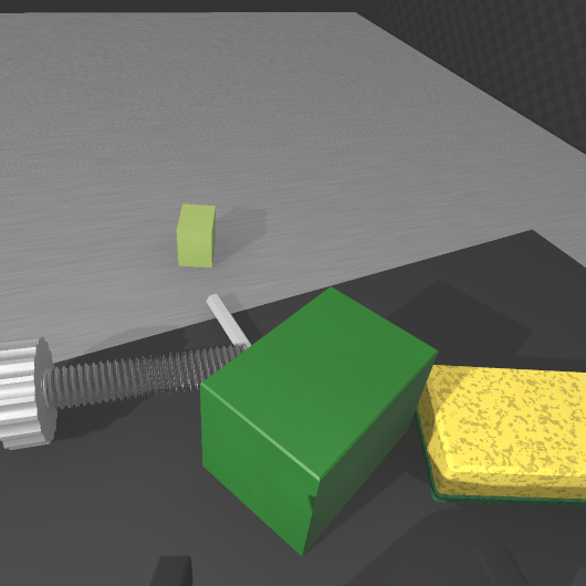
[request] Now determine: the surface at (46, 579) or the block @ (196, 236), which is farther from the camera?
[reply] the block @ (196, 236)
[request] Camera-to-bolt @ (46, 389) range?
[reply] about 23.4 cm
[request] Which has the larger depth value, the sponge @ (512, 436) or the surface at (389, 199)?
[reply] the surface at (389, 199)
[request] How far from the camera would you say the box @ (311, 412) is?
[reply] about 20.0 cm
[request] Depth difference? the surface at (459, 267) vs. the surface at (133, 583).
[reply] about 17.4 cm
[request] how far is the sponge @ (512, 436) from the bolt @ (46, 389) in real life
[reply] about 20.7 cm
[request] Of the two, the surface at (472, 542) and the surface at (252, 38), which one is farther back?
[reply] the surface at (252, 38)
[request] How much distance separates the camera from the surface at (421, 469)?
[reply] about 25.6 cm
